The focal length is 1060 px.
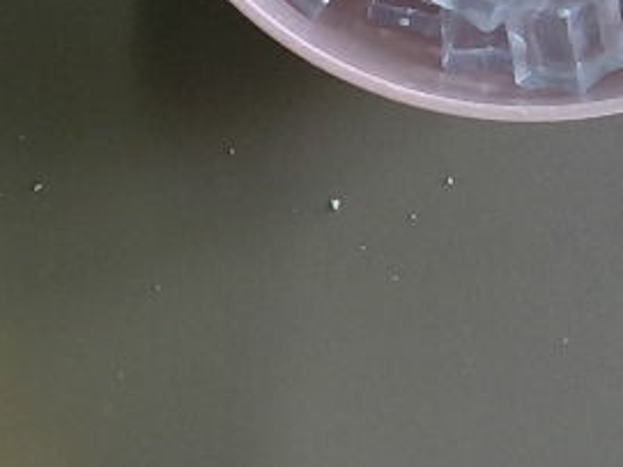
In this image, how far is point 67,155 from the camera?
0.347m

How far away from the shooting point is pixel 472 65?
28.5 centimetres

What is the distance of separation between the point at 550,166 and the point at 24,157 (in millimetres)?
171

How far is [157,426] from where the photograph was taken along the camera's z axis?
35.5cm

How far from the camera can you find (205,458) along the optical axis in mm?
356

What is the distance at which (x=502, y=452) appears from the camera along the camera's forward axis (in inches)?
13.84

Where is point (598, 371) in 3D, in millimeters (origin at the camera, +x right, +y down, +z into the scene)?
(90, 43, 348)

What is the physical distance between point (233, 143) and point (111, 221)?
48 millimetres

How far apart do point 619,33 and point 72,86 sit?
0.574 feet

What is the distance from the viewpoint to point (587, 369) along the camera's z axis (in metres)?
0.348

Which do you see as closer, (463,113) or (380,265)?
(463,113)

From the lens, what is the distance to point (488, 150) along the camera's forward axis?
0.342 metres

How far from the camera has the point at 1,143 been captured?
1.141ft

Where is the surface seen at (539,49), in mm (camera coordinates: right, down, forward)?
(57, -46, 266)

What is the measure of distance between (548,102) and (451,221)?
0.098m

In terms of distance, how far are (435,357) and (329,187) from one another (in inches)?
2.51

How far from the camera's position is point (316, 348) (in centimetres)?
35.1

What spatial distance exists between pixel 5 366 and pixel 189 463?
0.225 feet

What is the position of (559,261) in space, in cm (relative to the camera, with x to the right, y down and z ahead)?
(7.9, 0.8, 34.5)
